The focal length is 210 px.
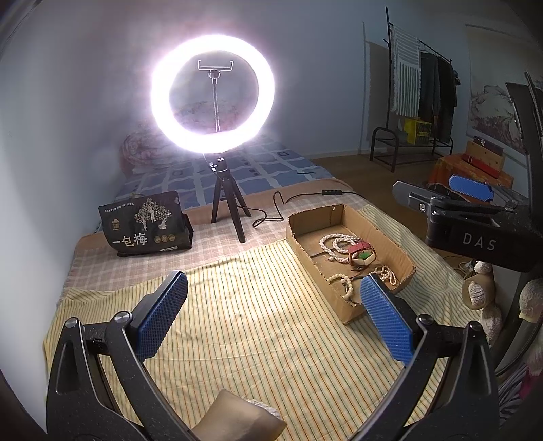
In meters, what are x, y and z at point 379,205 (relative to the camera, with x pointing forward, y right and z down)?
(1.269, 0.716, -0.055)

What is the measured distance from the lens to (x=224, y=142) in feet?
1.39

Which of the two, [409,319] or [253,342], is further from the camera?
[253,342]

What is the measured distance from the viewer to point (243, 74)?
0.36m

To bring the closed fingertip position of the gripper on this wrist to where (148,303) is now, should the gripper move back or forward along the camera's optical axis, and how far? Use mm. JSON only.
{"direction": "back", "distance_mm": 54}

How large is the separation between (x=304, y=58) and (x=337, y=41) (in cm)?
44.4

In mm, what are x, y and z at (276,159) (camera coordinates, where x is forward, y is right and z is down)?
(1074, 24, -285)

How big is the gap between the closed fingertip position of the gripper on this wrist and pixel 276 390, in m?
0.23

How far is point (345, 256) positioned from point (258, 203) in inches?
12.88

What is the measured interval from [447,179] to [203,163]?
5.840 feet

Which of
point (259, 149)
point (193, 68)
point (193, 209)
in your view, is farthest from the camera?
point (259, 149)

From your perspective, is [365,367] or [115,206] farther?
[115,206]

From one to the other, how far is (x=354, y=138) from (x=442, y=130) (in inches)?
48.07

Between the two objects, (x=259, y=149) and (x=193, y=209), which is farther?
(x=259, y=149)

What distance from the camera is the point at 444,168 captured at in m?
1.22

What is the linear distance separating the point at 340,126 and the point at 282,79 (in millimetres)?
789

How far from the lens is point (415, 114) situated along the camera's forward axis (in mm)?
1642

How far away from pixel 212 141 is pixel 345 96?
6.281 ft

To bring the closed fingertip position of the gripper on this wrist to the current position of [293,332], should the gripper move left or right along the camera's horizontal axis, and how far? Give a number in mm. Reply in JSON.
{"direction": "right", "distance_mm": 35}

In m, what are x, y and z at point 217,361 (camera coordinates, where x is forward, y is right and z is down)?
(0.255, -0.084, 0.228)

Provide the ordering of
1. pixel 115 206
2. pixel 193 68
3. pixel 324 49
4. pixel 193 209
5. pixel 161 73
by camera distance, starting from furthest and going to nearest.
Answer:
pixel 324 49 → pixel 193 209 → pixel 115 206 → pixel 193 68 → pixel 161 73

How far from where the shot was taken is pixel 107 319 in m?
0.28

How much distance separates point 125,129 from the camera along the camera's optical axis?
1018mm

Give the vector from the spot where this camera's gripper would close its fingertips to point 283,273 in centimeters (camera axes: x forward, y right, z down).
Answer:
(27.9, 2.3, 8.4)

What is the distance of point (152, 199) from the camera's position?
0.42 m

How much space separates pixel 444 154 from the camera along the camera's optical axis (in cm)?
229.7

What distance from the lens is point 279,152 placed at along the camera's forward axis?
3.866ft
